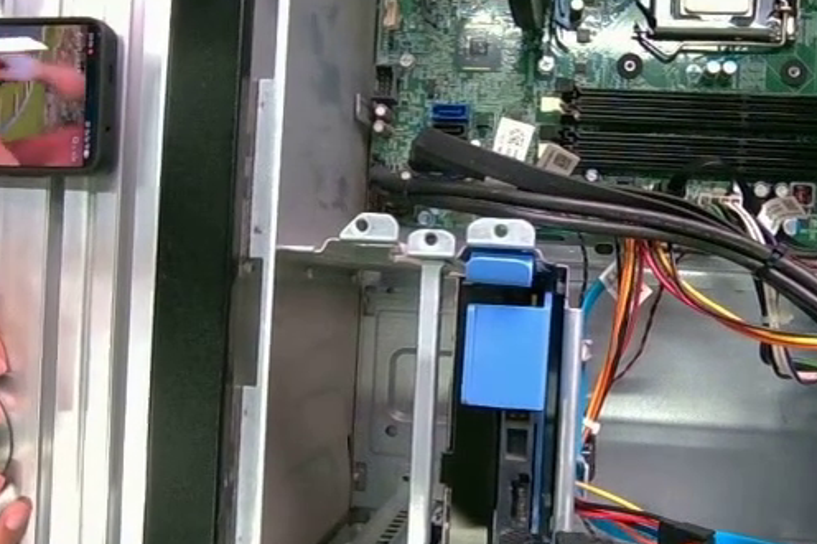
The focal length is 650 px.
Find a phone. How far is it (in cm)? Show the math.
Location: (46, 68)
Opposite edges: (48, 18), (48, 173)
Size in pixels = 173 - 18 = 155 px
Actual size: about 7.9 cm
Depth = focal length * actual size / size in pixels = 650 * 7.9 / 155 = 33.1 cm
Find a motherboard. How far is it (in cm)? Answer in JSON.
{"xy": [687, 45], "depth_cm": 30.1}
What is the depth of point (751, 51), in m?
0.299
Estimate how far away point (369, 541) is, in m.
0.263
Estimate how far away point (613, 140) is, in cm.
30.0
